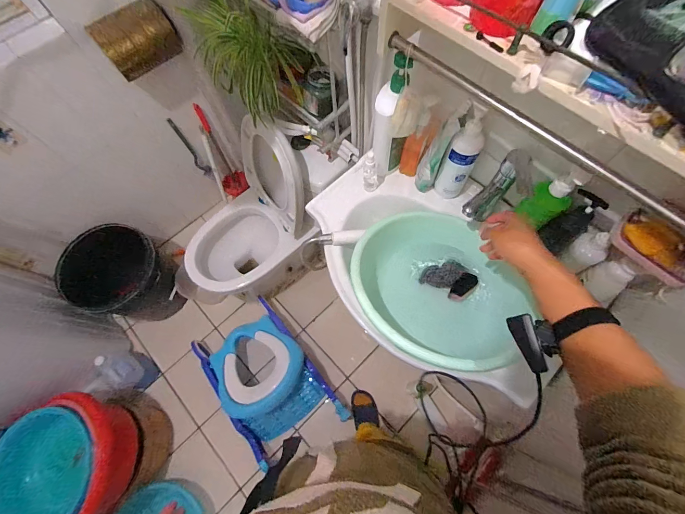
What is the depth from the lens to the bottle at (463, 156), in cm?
63.4
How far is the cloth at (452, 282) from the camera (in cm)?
69.6
